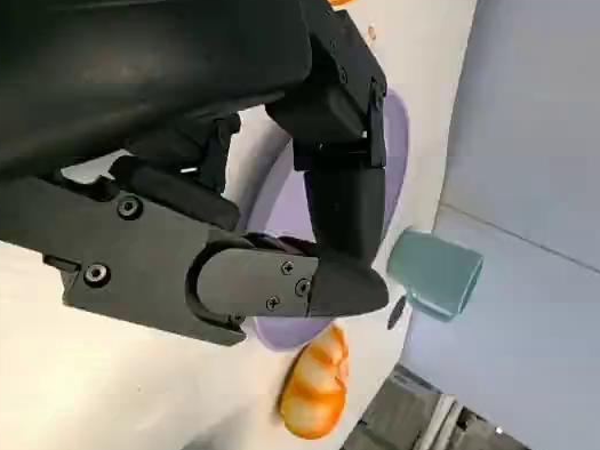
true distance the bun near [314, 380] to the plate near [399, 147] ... 8.7 inches
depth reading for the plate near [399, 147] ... 14.2 inches
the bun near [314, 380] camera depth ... 15.9 inches
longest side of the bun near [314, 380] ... 4.2 inches
